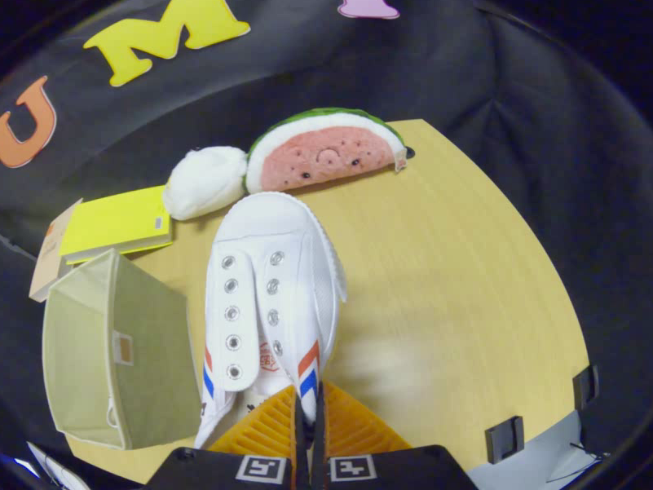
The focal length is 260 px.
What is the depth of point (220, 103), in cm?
30.6
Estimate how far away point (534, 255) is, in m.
0.229
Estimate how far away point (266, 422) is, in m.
0.098
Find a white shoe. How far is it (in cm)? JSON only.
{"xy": [275, 280], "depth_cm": 12.6}
